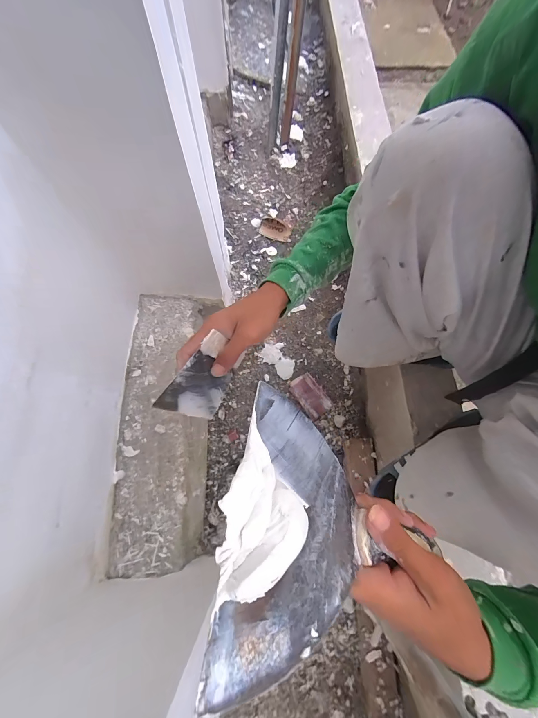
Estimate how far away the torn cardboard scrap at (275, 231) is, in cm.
95.4
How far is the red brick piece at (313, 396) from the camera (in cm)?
80.6
